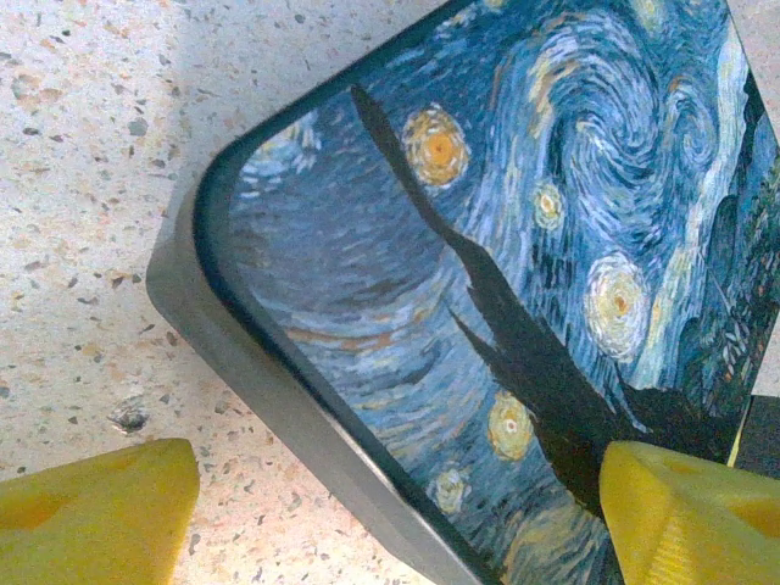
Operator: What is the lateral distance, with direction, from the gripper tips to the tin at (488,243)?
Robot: Right: 1.5 cm.
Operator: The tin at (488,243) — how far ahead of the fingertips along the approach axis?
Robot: 0.5 cm.
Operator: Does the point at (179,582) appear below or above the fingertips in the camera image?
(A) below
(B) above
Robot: A
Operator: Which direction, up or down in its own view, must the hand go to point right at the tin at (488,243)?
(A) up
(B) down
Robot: A
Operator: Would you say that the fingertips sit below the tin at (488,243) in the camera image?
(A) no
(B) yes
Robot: B
